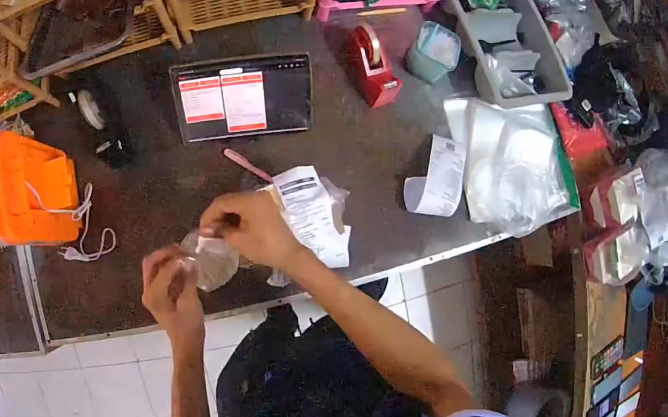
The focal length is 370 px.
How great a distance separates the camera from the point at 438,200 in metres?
0.708

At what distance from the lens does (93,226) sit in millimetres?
641

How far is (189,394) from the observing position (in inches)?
16.05

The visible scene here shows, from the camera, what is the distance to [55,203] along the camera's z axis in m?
0.512

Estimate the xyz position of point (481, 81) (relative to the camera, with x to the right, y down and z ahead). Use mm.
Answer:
(348, -284, 765)

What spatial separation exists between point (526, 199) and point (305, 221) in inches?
21.11

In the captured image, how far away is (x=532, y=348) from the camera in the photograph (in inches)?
57.07

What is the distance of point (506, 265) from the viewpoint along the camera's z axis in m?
1.474

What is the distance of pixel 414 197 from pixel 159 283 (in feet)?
1.630

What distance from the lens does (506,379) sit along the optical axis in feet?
4.857

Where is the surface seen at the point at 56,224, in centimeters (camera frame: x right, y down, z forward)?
(-49.5, 2.8, 53.2)

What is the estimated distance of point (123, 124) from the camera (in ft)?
2.195

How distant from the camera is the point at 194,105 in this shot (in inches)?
25.13

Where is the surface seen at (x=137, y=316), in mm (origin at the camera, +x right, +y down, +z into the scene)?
(-386, 220, 644)

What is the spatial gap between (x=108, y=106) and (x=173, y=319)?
0.515 meters

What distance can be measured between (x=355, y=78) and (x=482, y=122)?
307 millimetres

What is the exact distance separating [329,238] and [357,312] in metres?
0.194
